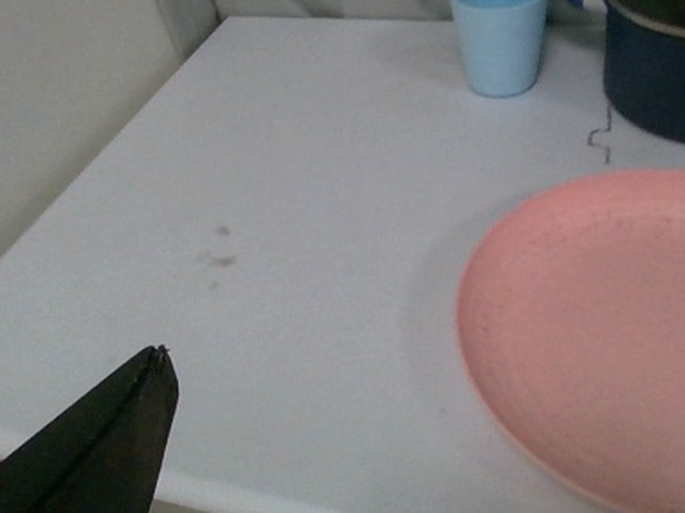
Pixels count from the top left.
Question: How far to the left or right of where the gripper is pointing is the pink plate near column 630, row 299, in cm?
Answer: right by 13.2 centimeters

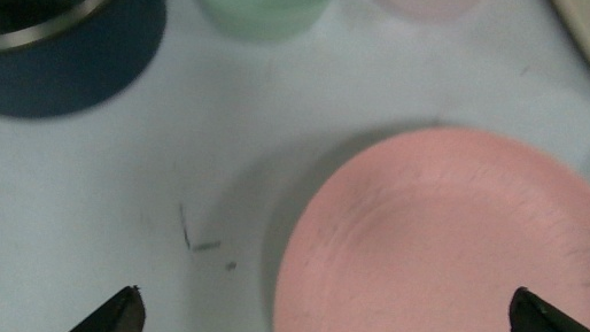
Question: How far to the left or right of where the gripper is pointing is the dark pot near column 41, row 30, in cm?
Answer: left by 11.9 centimeters

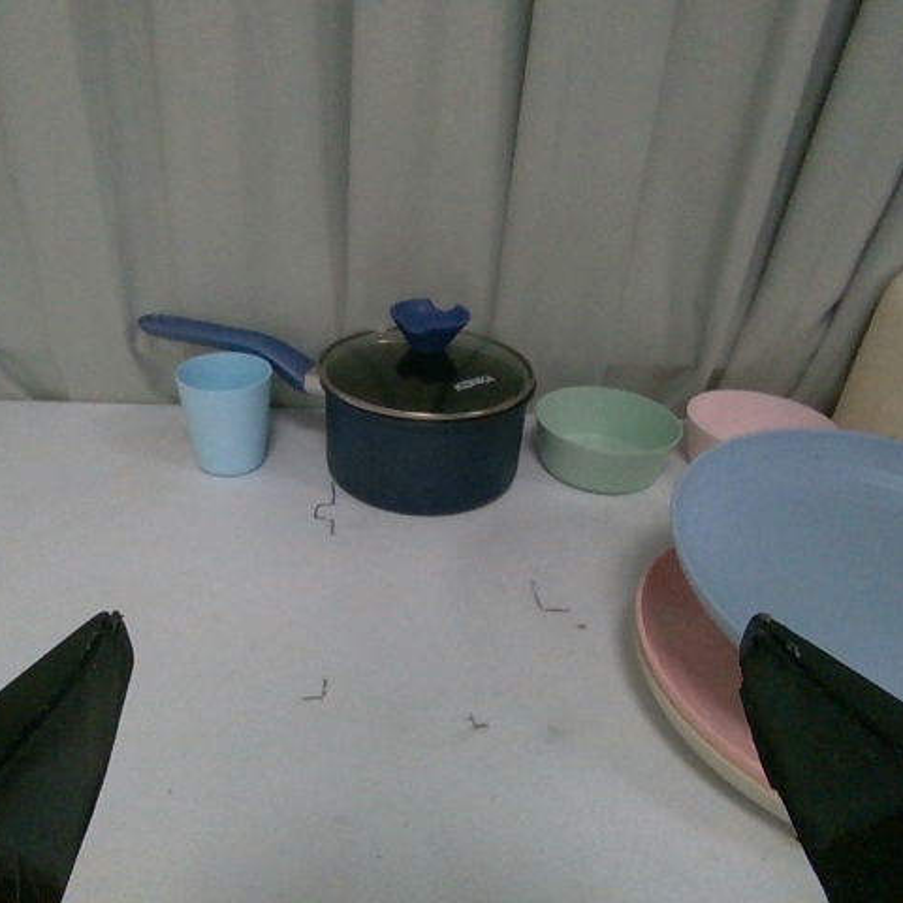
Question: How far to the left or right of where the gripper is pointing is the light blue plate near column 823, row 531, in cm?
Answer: right by 26.5 centimeters

